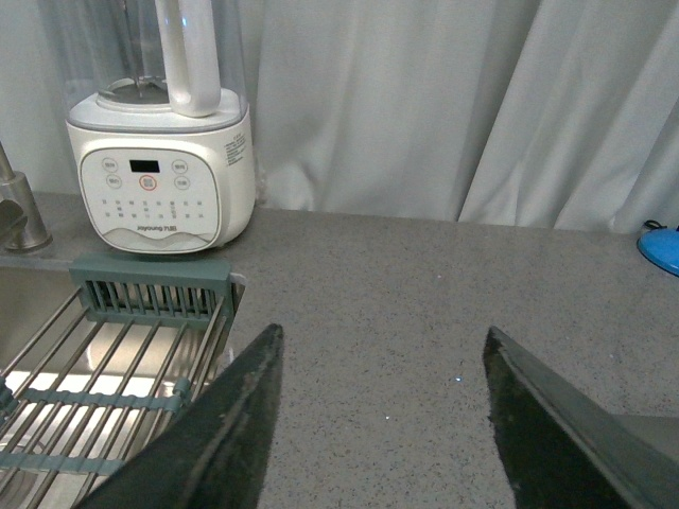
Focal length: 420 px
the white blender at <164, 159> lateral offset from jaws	Left by 197 mm.
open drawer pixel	Not in view.
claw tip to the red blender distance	No red blender visible.
